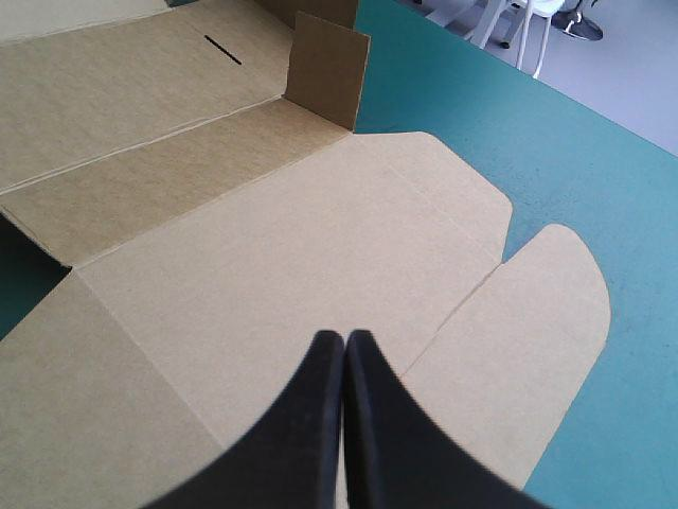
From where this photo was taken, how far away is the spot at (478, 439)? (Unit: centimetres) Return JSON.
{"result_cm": 33.8}
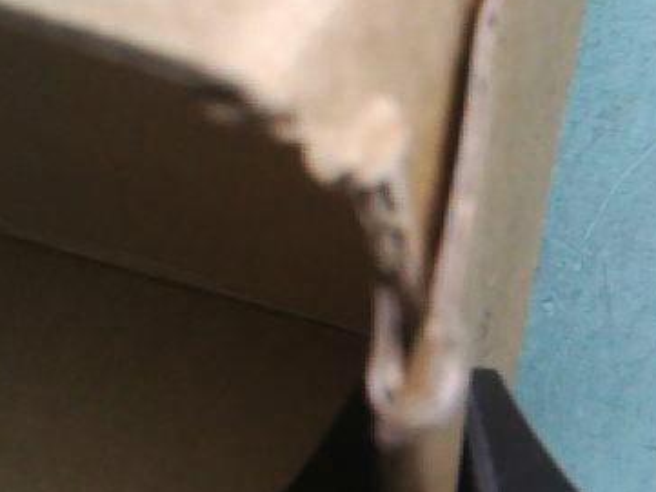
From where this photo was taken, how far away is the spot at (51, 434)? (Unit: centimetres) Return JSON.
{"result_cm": 24.1}
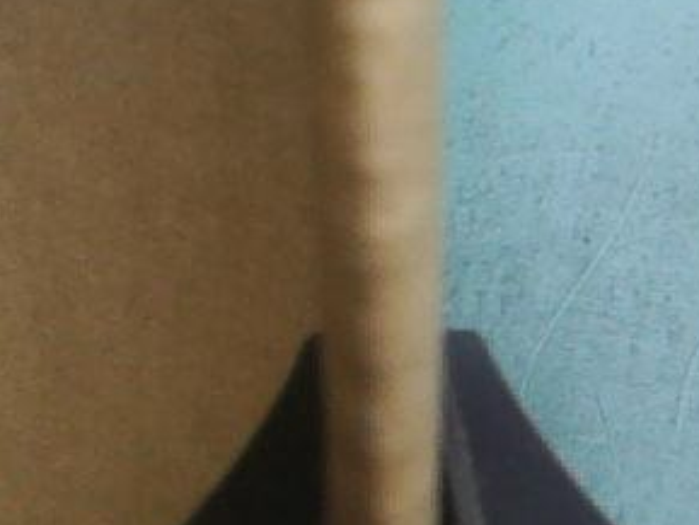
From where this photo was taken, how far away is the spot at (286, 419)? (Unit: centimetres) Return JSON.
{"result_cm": 10.1}
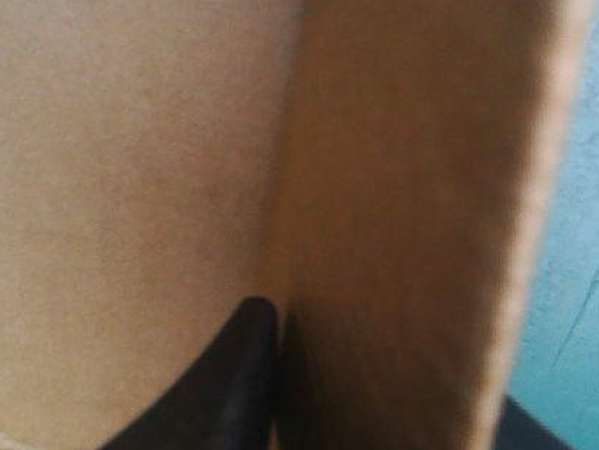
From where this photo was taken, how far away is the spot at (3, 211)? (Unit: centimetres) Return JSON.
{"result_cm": 18.4}
